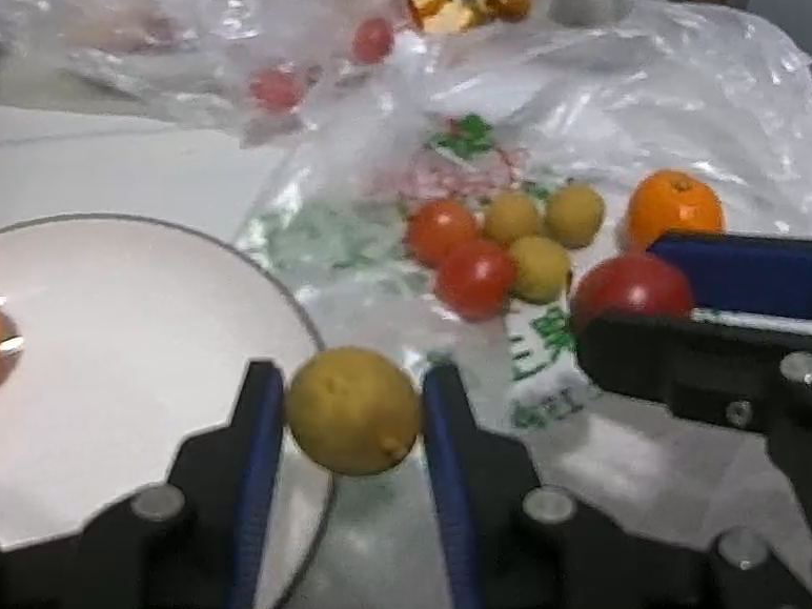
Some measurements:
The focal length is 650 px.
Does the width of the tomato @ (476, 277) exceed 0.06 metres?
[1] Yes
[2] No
[2]

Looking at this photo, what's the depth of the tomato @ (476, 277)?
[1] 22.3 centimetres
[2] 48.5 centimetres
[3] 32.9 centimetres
[1]

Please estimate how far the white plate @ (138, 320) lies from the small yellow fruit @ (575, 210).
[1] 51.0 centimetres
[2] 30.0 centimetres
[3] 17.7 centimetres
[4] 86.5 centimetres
[3]

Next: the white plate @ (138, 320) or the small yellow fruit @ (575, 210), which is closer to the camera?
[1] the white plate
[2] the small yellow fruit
[1]

